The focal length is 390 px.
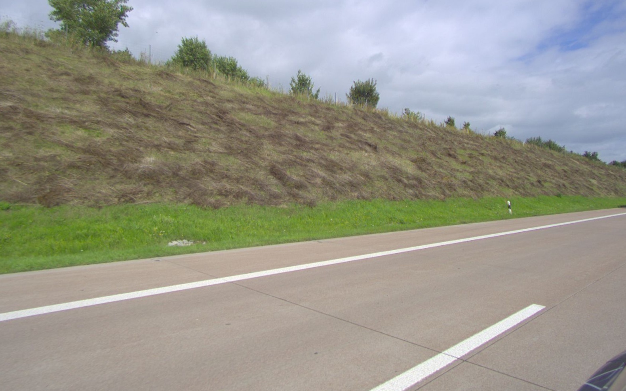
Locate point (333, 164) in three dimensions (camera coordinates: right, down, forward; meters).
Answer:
(1.19, -1.79, 24.02)

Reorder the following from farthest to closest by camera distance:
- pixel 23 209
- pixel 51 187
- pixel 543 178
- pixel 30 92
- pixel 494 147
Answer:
pixel 494 147, pixel 543 178, pixel 30 92, pixel 51 187, pixel 23 209

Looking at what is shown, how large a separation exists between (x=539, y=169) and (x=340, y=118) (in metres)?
33.9

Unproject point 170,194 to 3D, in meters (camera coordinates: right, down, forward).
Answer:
(-5.40, -0.04, 14.53)

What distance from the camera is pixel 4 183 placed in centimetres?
1122

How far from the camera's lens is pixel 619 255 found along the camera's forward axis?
383 inches

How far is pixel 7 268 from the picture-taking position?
670cm

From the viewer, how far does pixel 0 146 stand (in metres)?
12.5

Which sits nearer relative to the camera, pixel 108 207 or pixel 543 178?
pixel 108 207

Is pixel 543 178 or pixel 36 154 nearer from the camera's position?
pixel 36 154

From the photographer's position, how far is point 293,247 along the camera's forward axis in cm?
1025

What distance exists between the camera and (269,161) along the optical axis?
2075cm

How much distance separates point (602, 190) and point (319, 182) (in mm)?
62064

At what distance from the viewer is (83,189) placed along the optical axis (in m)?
12.6

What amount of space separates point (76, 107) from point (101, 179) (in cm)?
531

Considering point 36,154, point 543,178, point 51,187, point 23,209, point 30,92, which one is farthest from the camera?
point 543,178

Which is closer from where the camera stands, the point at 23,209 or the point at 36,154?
the point at 23,209

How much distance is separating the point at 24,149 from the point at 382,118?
33192 mm

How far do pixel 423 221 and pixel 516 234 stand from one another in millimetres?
5395

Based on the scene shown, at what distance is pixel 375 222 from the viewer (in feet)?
59.5

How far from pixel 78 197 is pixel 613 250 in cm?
1530

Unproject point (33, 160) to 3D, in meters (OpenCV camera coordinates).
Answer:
(-9.48, -1.15, 12.59)

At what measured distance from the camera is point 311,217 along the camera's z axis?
17573mm
